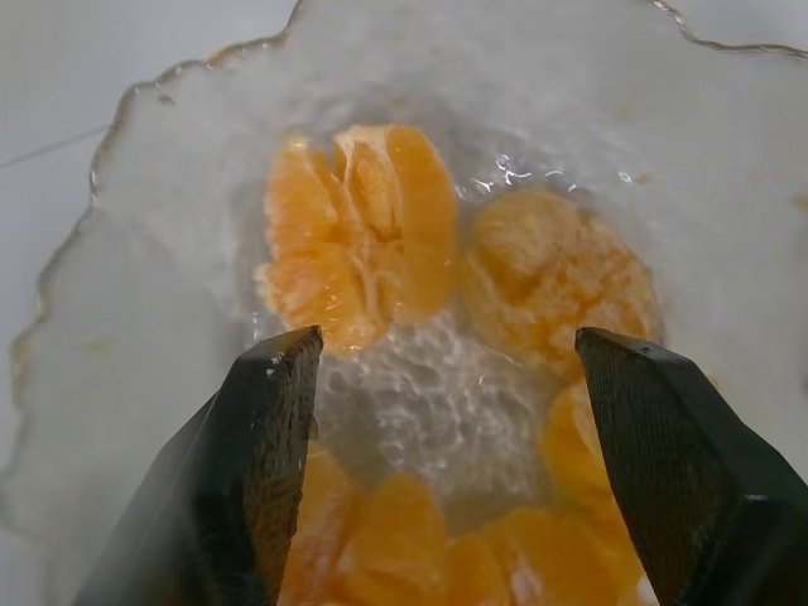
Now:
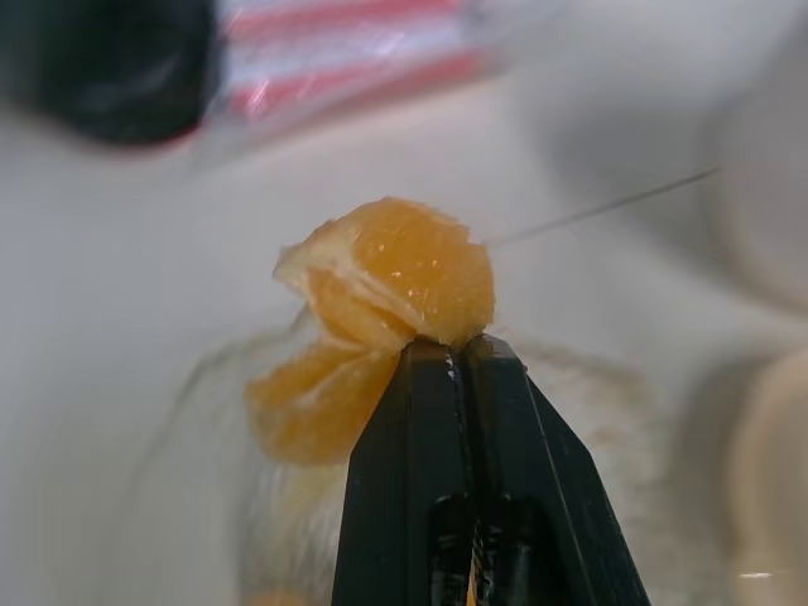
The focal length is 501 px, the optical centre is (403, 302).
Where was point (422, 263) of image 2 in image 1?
moved
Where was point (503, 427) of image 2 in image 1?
on the gripper
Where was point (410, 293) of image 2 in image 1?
moved
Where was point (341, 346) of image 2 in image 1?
moved
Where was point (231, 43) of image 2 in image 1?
out of view
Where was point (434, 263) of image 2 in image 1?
moved
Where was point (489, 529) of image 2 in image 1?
on the gripper
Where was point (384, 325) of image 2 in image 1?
moved
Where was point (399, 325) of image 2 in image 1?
moved
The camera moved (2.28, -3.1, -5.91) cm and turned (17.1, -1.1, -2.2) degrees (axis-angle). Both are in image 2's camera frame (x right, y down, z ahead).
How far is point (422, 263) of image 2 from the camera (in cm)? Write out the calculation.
Same point in image 1: it moved, so can't triangulate
Depth by eye: about 9.4 cm
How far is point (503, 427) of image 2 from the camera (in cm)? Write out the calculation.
Same point in image 1: it moves with the camera, so can't triangulate
Depth by eye: about 6.6 cm
